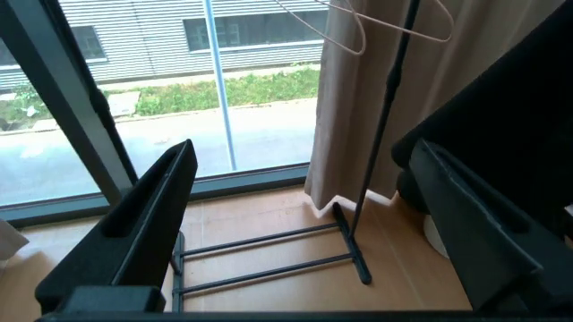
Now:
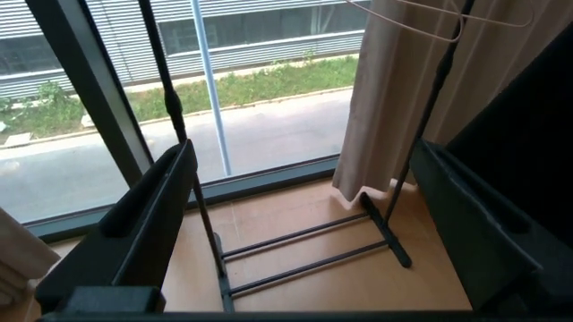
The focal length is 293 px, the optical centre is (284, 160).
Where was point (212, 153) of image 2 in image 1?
[228, 148]
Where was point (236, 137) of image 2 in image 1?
[251, 135]
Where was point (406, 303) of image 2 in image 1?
out of view
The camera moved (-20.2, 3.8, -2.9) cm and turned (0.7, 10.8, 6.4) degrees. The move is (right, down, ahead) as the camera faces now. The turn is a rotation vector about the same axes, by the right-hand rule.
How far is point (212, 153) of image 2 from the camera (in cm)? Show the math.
Match in image 1: (228, 148)
Lens distortion: small
With the camera's turn undone = (228, 148) rotated by (-0.7, -10.8, -6.4) degrees = (167, 161)
Shift in x = 167 - 212 = -45 px
Pixels from centre = 167 - 284 = -117 px
Depth = (focal length * move right - pixels from centre * move ahead) / shift = (293 * (-20.2) - (-117) * (-2.9)) / (-45) = (-5918.6 - 339.3) / (-45) = -6257.9 / (-45) = 139.1 cm
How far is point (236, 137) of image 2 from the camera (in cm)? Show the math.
Match in image 1: (251, 135)
Lens distortion: small
With the camera's turn undone = (251, 135) rotated by (-0.7, -10.8, -6.4) degrees = (191, 145)
Shift in x = 191 - 236 = -45 px
Pixels from centre = 191 - 284 = -93 px
Depth = (focal length * move right - pixels from centre * move ahead) / shift = (293 * (-20.2) - (-93) * (-2.9)) / (-45) = (-5918.6 - 269.7) / (-45) = -6188.3 / (-45) = 137.5 cm
